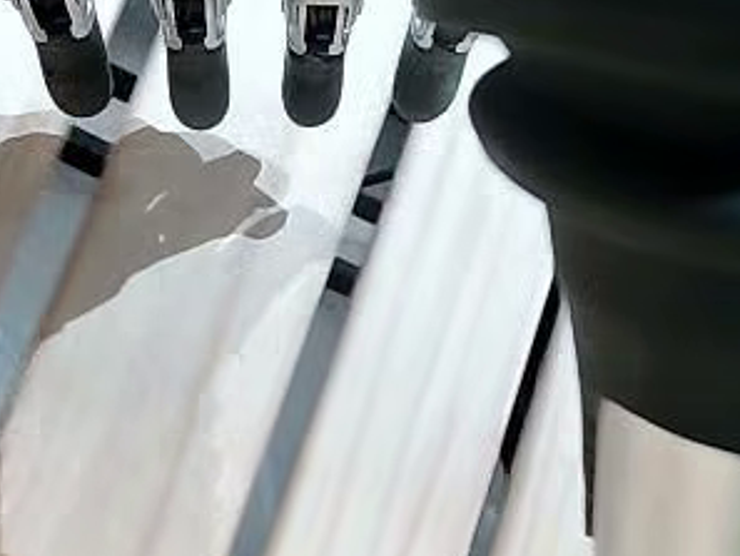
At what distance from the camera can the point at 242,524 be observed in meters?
0.17

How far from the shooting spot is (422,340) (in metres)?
0.19

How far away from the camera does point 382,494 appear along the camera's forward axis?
19.0 centimetres

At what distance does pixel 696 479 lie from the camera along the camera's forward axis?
0.07 meters

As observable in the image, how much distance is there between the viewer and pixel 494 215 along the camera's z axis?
0.665ft

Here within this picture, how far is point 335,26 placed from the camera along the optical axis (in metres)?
0.15

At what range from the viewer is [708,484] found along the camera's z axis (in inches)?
2.53

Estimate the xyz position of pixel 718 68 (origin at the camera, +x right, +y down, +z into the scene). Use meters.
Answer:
(0.020, -0.012, 0.048)

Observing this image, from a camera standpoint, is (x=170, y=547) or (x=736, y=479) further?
(x=170, y=547)

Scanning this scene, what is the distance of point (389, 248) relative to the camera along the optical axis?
0.614 feet

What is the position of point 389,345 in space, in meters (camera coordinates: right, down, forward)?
(0.004, 0.016, 0.188)

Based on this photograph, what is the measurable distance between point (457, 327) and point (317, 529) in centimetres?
6.0

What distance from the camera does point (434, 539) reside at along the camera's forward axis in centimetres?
19.9

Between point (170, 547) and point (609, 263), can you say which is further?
point (170, 547)

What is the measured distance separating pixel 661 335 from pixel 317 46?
0.11m

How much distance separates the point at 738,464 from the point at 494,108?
0.03m

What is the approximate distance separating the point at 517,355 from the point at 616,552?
13.9 cm

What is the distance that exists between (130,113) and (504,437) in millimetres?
125

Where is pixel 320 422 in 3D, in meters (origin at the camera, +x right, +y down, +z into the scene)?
(-0.012, 0.033, 0.179)
